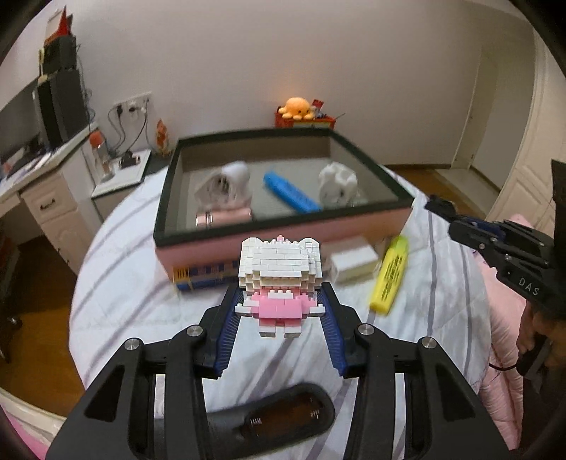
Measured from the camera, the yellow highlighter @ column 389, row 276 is 197 mm away.
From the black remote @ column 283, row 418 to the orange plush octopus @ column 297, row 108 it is 1274 mm.
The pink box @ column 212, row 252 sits 186 mm from the camera.
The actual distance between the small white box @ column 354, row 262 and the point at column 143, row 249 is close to 230 mm.
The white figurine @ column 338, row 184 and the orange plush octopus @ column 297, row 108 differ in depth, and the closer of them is the white figurine.
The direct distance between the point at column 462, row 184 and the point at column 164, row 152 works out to 3280 mm.
